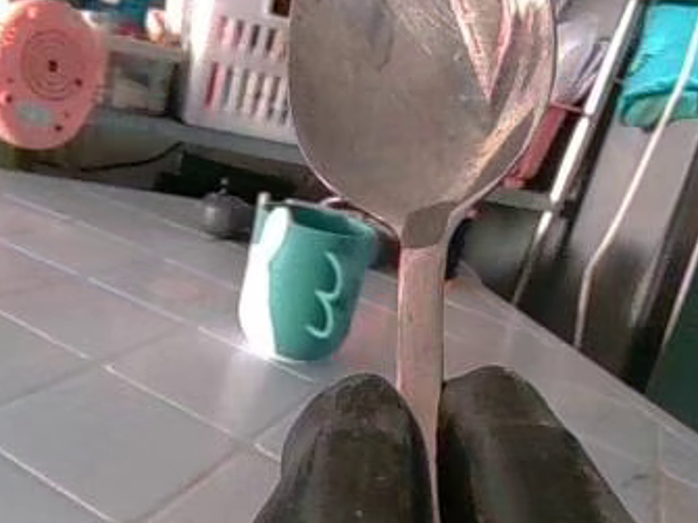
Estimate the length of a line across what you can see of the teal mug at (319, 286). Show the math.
True size ≈ 7.7 cm
Opposite edges: (247, 272), (359, 294)
Size in the image = sqrt((359 - 247)^2 + (294 - 272)^2) = 114 px
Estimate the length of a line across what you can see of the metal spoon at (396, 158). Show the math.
True size ≈ 3.2 cm
Opposite edges: (307, 158), (517, 158)
Size in the image = 517 - 307 = 210 px
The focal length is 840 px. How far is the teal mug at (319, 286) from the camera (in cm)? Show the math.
Depth = focal length * true size / size in the image = 840 * 7.7 / 114 = 56.7 cm
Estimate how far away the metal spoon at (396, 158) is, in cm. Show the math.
Depth = focal length * true size / size in the image = 840 * 3.2 / 210 = 12.8 cm
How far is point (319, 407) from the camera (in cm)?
8.7
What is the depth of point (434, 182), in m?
0.12
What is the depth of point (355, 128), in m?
0.12
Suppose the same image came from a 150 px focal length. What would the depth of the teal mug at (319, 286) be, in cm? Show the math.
Depth = focal length * true size / size in the image = 150 * 7.7 / 114 = 10.1 cm
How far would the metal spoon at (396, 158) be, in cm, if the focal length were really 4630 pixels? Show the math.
Depth = focal length * true size / size in the image = 4630 * 3.2 / 210 = 70.6 cm
